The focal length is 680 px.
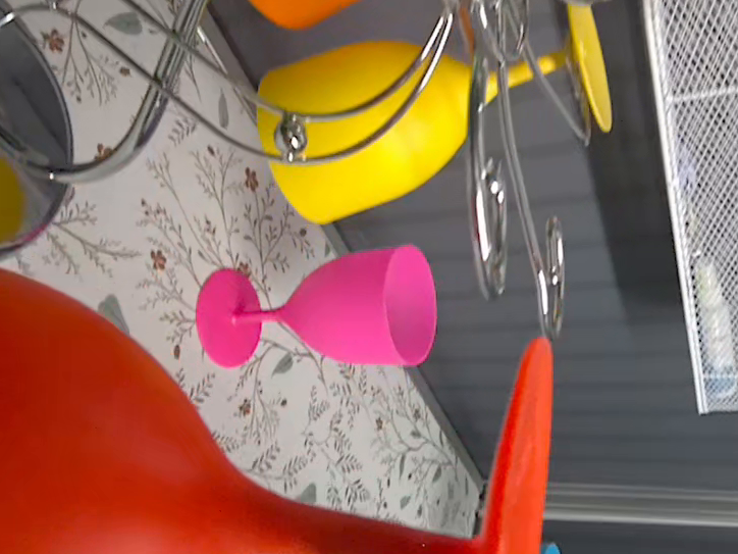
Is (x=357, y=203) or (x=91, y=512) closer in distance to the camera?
(x=91, y=512)

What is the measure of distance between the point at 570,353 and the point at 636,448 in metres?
0.205

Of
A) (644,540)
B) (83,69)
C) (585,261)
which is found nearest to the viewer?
(83,69)

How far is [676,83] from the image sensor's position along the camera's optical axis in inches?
15.09

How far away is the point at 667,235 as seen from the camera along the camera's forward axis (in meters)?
0.626

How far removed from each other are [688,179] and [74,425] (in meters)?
0.404

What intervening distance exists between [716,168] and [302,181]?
260 mm

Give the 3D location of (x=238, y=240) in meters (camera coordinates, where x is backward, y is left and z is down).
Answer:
(-0.601, 0.103, -0.028)

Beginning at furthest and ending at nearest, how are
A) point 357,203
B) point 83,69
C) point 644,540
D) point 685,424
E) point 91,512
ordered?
point 644,540 → point 685,424 → point 83,69 → point 357,203 → point 91,512

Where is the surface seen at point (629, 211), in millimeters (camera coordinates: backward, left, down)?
(-622, -250, -58)

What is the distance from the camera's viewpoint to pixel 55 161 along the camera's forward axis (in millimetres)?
441

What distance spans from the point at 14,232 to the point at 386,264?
216 millimetres

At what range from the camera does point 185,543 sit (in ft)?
0.415

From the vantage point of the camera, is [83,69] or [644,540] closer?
[83,69]

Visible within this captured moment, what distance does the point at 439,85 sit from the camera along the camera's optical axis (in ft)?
1.121

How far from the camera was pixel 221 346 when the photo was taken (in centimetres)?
57.2

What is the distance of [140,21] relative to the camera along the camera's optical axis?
0.533 m

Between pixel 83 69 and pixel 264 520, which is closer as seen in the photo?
pixel 264 520

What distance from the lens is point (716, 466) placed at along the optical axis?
2.829ft

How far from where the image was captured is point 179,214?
548mm

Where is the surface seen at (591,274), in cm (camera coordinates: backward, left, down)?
(-69.4, -23.8, -0.2)

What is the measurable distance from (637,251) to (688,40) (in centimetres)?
31.5

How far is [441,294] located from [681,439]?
37.2cm
